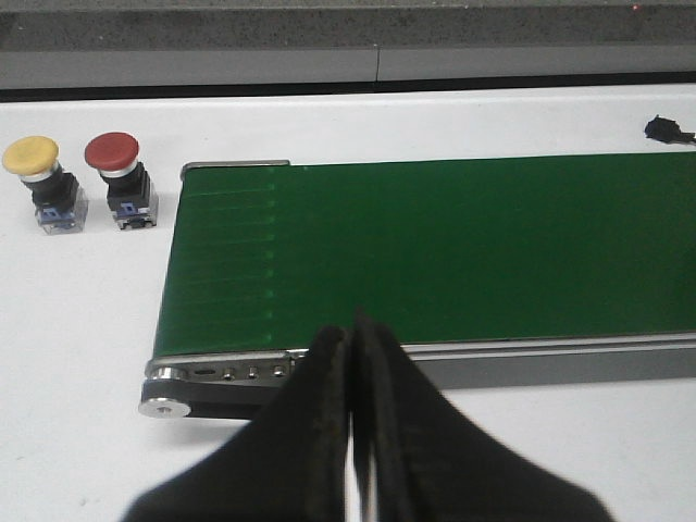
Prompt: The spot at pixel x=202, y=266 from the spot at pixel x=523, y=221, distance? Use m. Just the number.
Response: 0.218

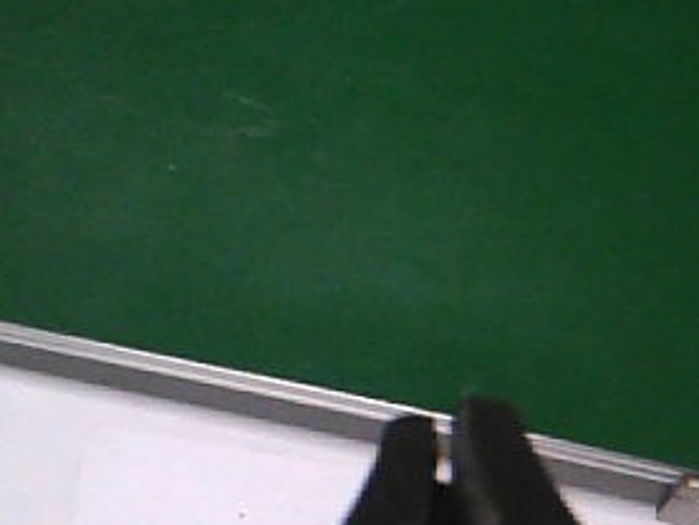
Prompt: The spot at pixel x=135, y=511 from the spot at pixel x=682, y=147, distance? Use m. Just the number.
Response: 0.181

